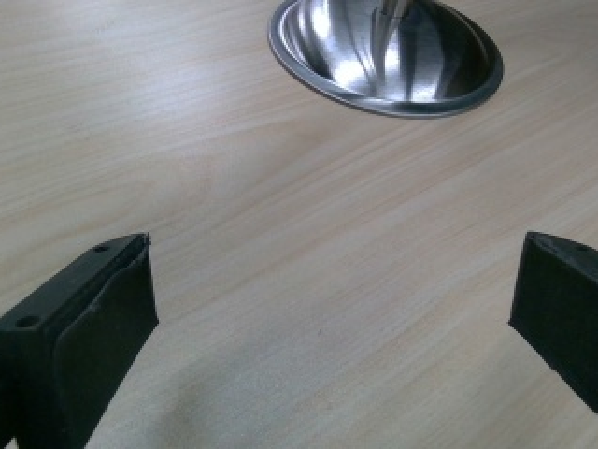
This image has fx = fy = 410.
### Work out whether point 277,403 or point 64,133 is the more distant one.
point 64,133

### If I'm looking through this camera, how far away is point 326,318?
roughly 14.8 cm

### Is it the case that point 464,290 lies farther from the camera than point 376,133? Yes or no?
no

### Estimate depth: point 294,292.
roughly 15.3 cm

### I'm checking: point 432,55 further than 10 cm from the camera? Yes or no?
yes

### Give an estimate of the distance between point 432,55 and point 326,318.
roughly 18.3 cm

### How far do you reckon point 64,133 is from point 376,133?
roughly 15.1 cm

